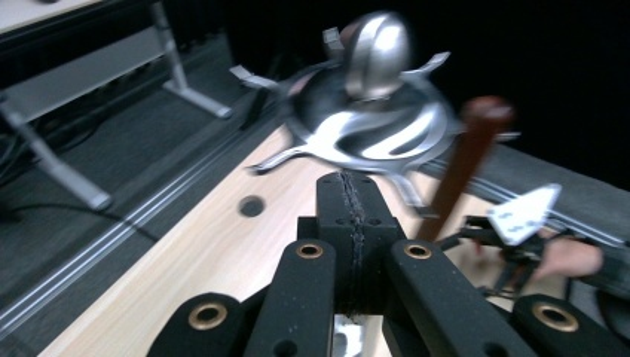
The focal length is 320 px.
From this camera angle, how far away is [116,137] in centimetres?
164.4

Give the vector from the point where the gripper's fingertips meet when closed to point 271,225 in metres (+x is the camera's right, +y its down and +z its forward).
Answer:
(-0.087, 0.075, 0.455)

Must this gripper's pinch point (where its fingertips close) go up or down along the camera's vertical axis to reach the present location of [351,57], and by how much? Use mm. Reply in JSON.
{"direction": "up", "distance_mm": 56}

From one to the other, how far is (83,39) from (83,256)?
965 mm

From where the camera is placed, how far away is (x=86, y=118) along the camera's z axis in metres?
1.72

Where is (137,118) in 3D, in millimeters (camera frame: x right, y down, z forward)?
(-965, -327, 1741)

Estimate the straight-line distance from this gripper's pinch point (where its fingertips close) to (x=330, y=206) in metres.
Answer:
0.02

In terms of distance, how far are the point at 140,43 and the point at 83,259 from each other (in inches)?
41.67

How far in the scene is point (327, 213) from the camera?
0.283 feet

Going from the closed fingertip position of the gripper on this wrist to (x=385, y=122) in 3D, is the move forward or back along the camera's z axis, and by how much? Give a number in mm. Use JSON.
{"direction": "forward", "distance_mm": 33}

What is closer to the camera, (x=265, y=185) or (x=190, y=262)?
(x=190, y=262)

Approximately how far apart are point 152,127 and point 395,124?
1812 mm

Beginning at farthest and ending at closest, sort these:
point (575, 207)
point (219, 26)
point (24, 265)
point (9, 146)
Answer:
point (219, 26)
point (9, 146)
point (575, 207)
point (24, 265)

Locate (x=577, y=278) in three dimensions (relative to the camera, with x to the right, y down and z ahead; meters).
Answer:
(0.362, 0.138, 0.442)

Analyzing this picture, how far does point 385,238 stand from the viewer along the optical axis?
80 mm

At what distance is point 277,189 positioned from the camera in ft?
2.04

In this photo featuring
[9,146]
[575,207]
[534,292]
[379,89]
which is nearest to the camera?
[379,89]

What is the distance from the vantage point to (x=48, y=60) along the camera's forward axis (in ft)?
4.51

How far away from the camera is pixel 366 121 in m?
0.15

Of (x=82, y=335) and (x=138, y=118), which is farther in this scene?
(x=138, y=118)

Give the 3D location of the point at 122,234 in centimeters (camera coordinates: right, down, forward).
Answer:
(-78.4, 22.7, 130.5)

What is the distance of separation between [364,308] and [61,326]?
140.3 centimetres

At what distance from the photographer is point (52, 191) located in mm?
1427

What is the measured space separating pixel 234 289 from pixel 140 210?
108.0 cm

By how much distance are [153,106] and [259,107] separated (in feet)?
2.01

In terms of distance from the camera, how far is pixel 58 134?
164.0cm

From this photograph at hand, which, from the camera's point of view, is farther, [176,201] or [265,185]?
[176,201]
